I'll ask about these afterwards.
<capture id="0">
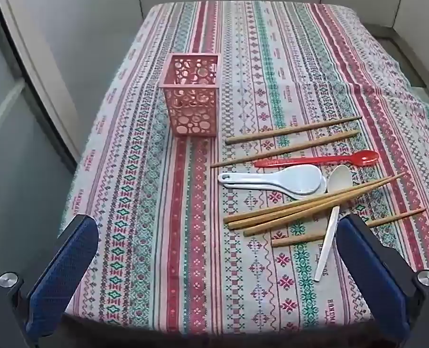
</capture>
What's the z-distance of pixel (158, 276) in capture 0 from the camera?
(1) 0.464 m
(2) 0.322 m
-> (2) 0.322 m
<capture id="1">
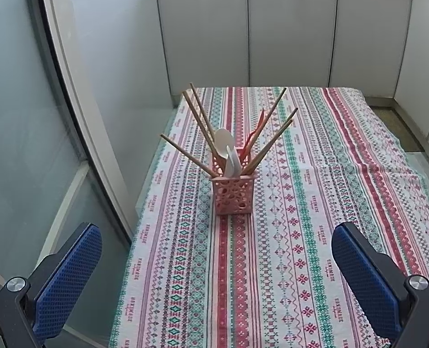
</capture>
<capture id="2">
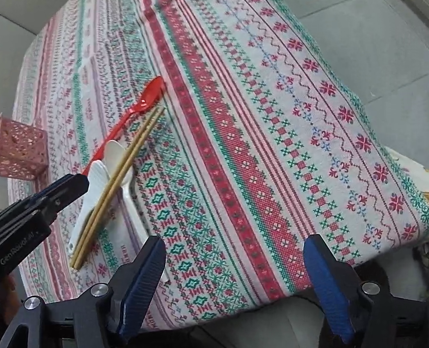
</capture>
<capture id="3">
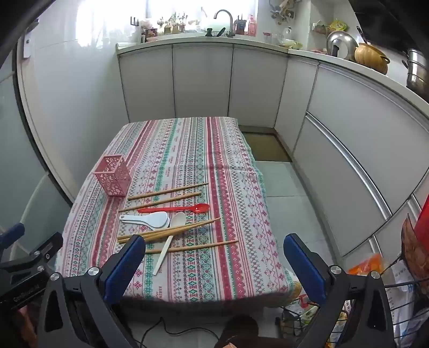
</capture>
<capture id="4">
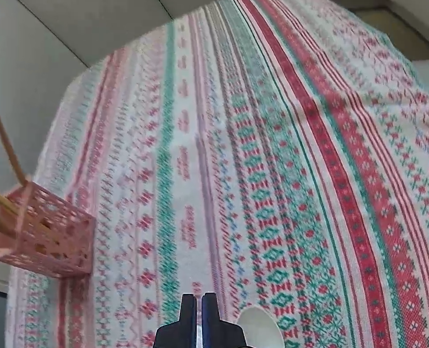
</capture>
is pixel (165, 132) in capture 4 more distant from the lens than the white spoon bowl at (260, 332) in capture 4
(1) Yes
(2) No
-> (1) Yes
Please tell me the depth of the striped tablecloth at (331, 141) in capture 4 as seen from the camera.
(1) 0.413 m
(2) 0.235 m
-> (2) 0.235 m
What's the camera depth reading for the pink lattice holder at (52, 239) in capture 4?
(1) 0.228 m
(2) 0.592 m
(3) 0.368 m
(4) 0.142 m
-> (1) 0.228 m
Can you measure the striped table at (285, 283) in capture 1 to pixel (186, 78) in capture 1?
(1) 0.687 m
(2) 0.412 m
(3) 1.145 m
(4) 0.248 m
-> (3) 1.145 m
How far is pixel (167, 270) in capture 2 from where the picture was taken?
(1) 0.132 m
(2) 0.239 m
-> (2) 0.239 m
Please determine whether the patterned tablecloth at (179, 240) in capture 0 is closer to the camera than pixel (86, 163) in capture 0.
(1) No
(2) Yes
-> (2) Yes
